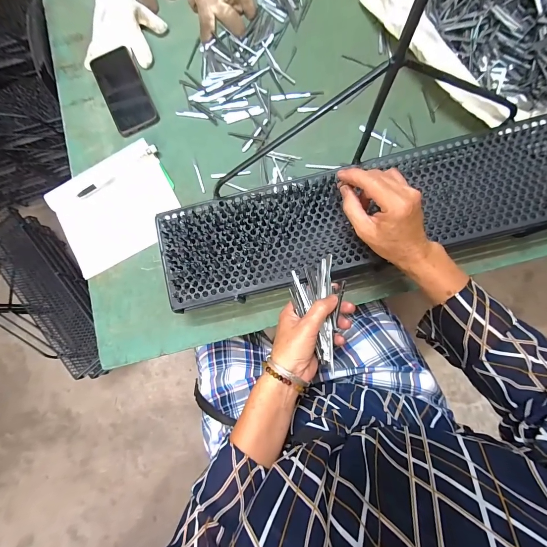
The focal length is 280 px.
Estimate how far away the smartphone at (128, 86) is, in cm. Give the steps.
Edge pixels: (107, 52), (141, 130)
Actual size across the line of sight ≈ 15.1 cm
Size in pixels = √((141 - 107)² + (130 - 52)²) = 85 px
Distance = focal length × actual size / size in pixels = 280 × 15.1 / 85 = 49.7 cm
